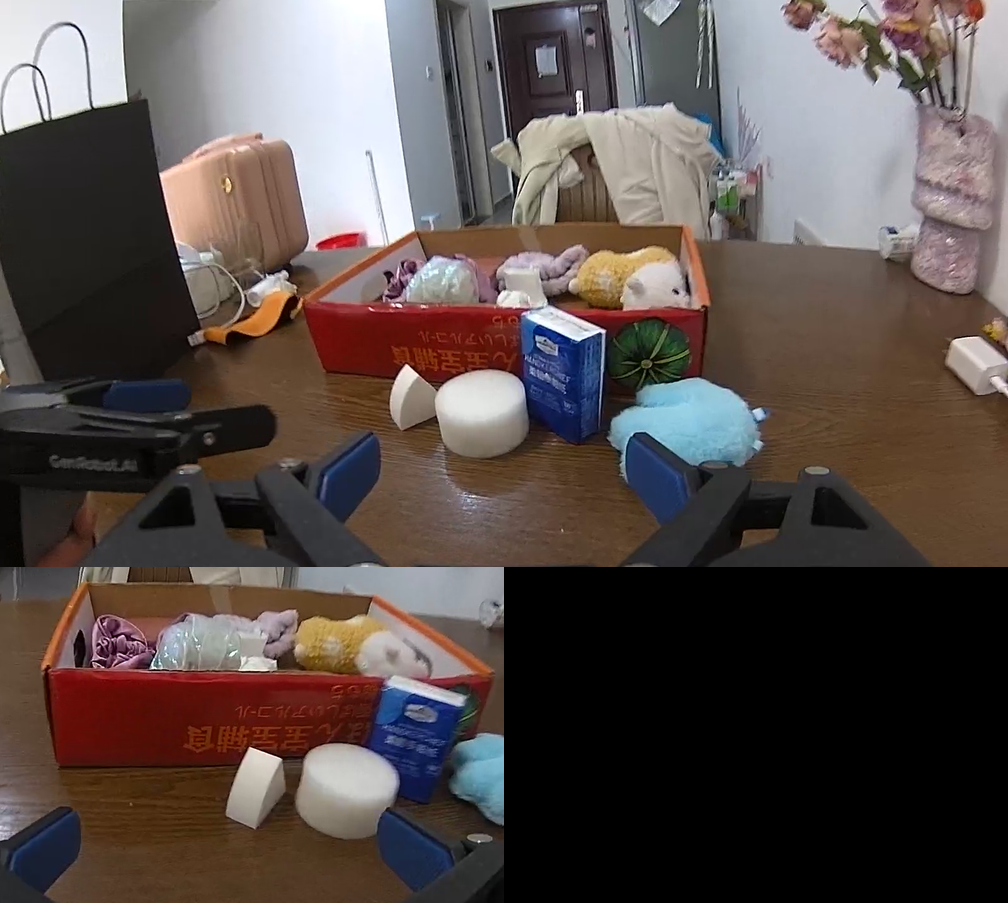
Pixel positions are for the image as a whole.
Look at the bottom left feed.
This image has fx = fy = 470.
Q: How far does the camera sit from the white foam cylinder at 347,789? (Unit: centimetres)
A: Approx. 25 centimetres.
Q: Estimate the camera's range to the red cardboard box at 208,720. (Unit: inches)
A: Approx. 11 inches.
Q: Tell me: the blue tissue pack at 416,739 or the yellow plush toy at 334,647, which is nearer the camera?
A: The blue tissue pack.
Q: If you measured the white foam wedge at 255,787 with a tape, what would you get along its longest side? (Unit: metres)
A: Approx. 0.04 metres.
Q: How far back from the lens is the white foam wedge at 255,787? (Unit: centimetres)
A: Approx. 25 centimetres.
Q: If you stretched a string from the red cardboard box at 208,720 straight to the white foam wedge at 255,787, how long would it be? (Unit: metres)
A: Approx. 0.06 metres.
